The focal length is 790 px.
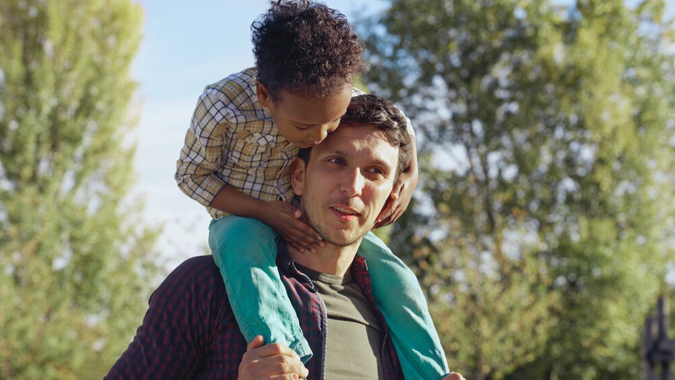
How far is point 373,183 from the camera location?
279cm

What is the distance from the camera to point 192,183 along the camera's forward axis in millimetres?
2795

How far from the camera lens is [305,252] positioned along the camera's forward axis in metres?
2.80

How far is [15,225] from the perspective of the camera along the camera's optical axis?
56.5ft

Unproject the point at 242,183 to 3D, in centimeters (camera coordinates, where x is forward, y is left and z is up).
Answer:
(284, 34, 2)

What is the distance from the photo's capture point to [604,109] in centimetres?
2155

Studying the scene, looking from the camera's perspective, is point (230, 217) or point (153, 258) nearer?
point (230, 217)

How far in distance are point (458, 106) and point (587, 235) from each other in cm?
545

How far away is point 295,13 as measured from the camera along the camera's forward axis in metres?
2.57

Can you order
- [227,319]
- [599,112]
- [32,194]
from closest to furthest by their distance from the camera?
[227,319] < [32,194] < [599,112]

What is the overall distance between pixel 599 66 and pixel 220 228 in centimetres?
2037

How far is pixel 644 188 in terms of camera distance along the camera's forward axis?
71.2ft

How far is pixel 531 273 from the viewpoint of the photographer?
18.3 meters

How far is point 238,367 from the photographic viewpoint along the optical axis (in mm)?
2344

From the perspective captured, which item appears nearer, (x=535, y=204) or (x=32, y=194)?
(x=32, y=194)

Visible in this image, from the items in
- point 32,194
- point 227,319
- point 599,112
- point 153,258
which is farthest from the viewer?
point 599,112

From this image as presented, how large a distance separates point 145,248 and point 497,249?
322 inches

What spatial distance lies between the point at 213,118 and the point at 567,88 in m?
20.8

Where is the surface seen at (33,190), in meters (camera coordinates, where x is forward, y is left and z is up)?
(17.55, 6.71, 0.00)

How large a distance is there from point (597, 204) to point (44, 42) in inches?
590

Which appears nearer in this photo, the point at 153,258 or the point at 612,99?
the point at 153,258

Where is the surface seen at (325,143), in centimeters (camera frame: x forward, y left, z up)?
(277, 4, 16)

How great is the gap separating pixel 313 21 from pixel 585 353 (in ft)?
67.1
